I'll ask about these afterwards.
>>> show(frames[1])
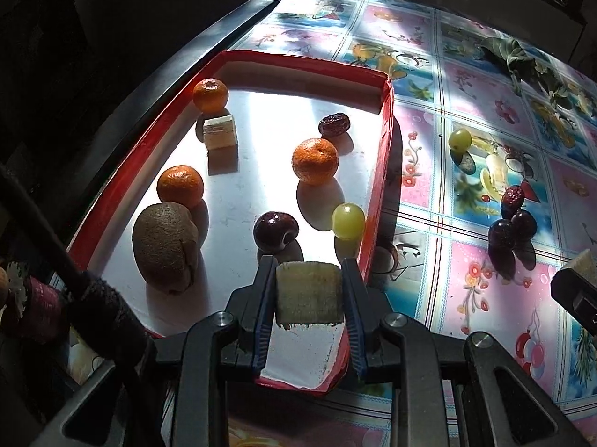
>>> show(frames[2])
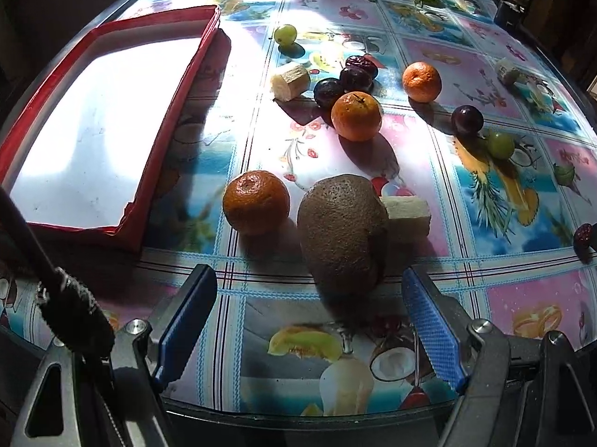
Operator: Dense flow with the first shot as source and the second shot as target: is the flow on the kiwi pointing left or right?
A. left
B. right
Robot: B
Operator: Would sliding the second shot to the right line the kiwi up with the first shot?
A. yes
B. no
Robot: B
